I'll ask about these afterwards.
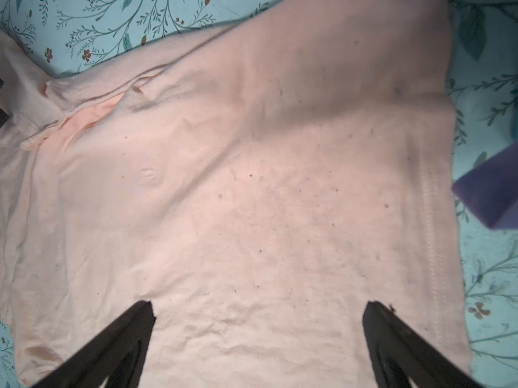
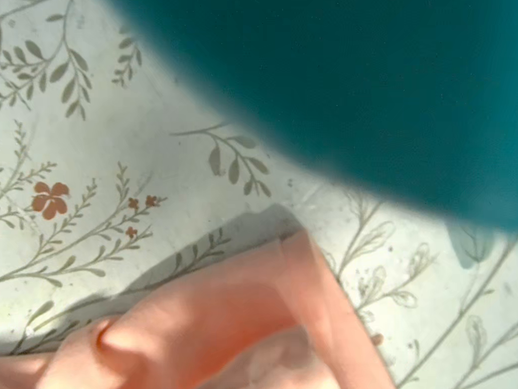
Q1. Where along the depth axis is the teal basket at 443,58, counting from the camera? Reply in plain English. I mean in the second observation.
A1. Depth: 12.8 cm.

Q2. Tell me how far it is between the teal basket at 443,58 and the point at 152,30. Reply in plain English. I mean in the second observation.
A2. Roughly 9.4 cm in a straight line.

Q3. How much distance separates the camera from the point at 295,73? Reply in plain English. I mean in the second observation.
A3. Somewhere near 12.2 cm.

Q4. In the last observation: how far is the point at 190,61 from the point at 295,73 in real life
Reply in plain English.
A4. Around 3.5 cm, point to point.

